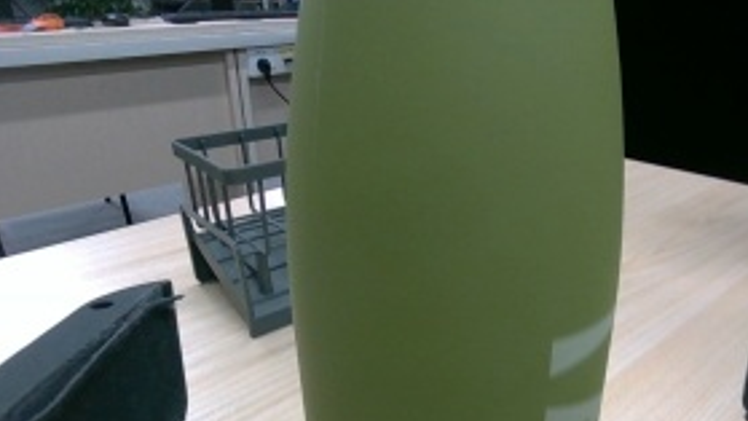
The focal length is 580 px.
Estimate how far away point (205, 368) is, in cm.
32.3
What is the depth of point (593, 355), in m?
0.111
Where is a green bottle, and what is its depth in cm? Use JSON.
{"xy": [454, 127], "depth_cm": 8.6}
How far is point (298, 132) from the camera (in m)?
0.101
